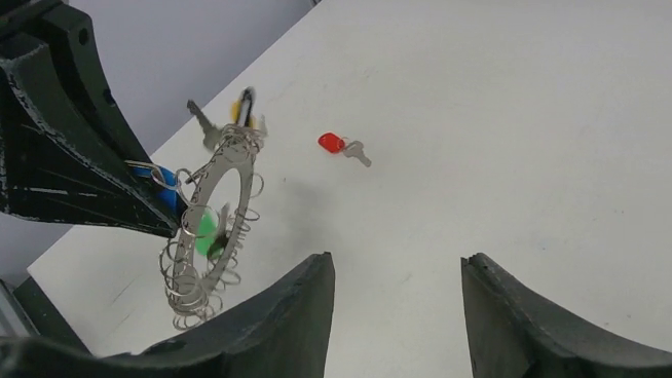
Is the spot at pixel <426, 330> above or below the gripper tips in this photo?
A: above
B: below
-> B
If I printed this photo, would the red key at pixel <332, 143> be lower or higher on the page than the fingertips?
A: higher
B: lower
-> A
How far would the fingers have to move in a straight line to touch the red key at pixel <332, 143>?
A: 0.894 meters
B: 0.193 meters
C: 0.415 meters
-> C
